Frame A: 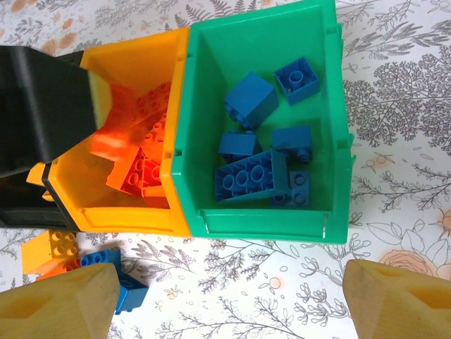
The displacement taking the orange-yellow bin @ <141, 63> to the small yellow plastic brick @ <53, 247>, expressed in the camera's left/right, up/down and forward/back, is 0.090 m to the left, 0.188 m down and 0.002 m back.
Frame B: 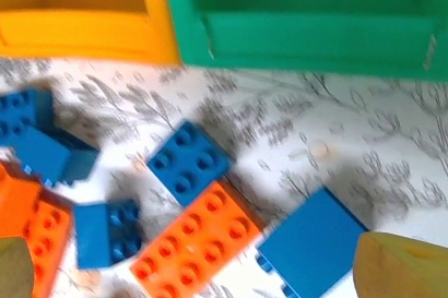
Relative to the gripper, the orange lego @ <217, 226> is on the right.
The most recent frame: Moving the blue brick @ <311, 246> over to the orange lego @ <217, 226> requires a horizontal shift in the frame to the left.
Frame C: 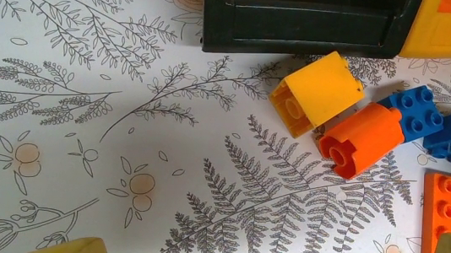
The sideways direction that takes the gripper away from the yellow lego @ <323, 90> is left.
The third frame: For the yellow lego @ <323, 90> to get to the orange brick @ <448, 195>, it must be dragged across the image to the right.
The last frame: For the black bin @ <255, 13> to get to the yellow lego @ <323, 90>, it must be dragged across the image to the right.
